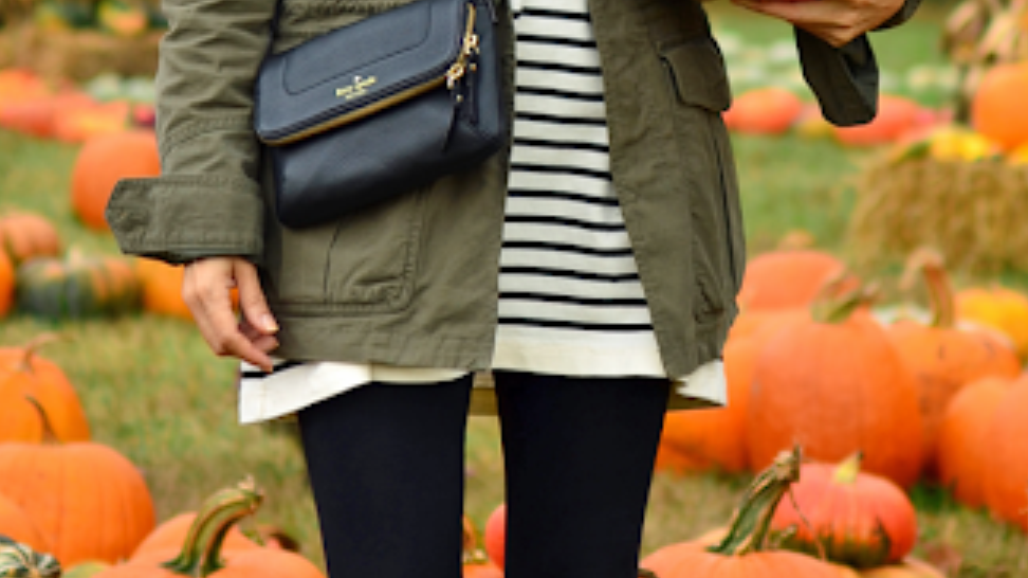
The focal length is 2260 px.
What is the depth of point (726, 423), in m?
4.656
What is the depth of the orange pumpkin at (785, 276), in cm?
564.1
